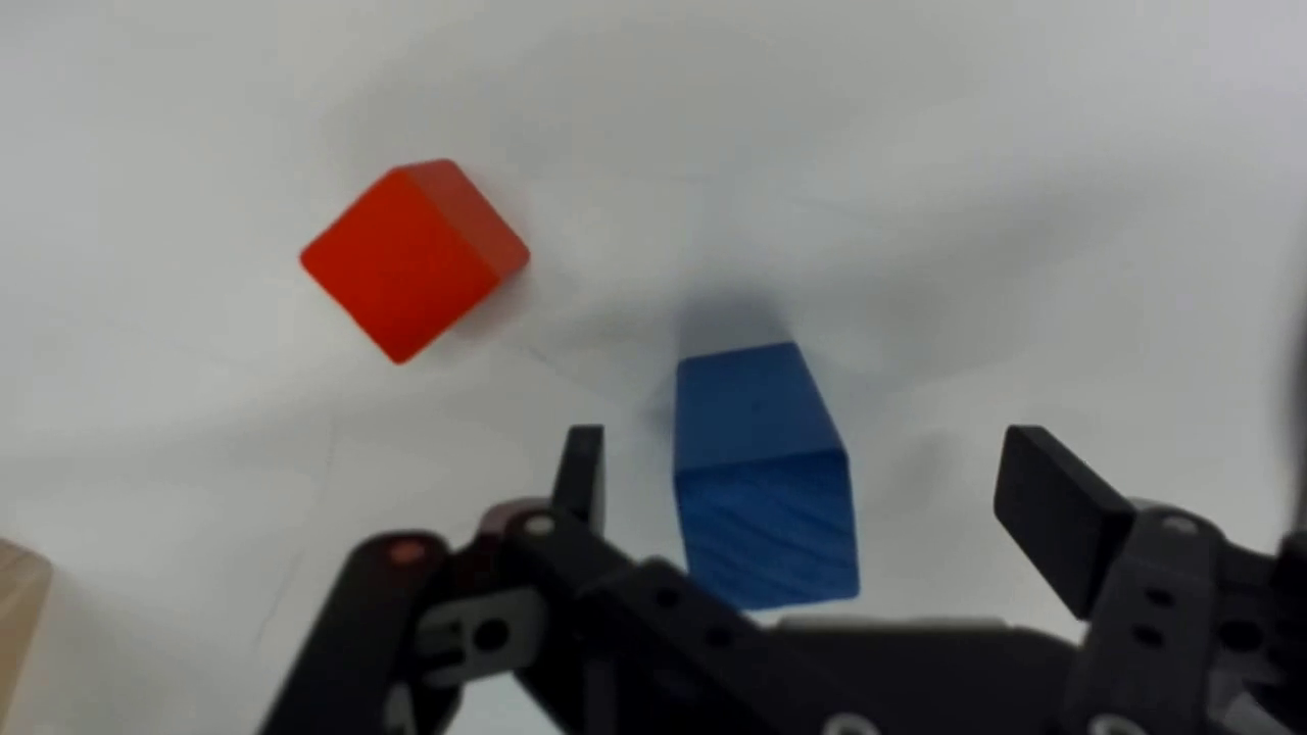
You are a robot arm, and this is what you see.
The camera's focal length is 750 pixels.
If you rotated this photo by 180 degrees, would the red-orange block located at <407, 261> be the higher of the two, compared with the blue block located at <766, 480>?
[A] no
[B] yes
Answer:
A
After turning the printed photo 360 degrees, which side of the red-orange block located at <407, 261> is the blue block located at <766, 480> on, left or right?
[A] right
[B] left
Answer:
A
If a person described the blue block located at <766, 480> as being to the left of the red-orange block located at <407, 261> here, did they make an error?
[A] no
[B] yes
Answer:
B
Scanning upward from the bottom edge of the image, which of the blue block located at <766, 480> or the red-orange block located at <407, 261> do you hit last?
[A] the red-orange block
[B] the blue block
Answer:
A
